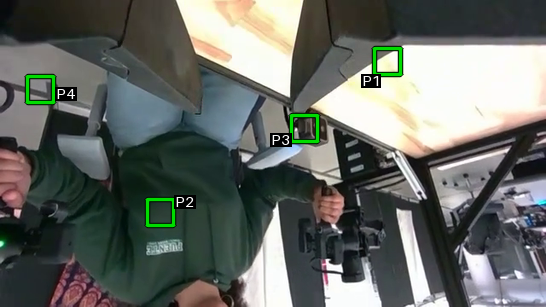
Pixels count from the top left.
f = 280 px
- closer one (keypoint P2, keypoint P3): keypoint P3
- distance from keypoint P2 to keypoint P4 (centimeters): 175.9
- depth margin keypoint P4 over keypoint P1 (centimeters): 137.4
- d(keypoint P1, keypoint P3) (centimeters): 15.0
